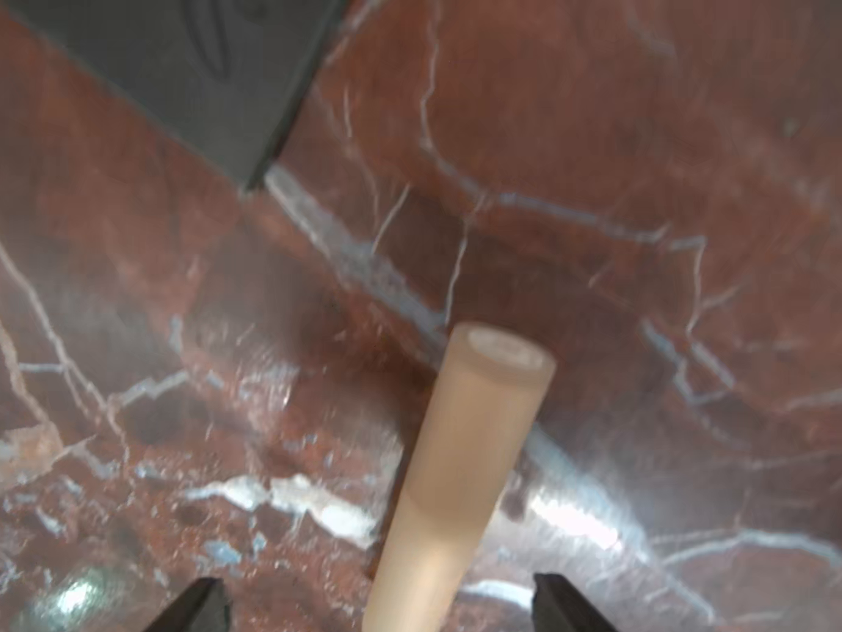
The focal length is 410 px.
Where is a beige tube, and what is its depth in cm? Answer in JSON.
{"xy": [496, 373], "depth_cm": 7.5}
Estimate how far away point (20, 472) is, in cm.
12.2
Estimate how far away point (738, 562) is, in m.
0.104
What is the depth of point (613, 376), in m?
0.091
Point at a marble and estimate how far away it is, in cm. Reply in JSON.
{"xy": [113, 362], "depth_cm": 10.5}
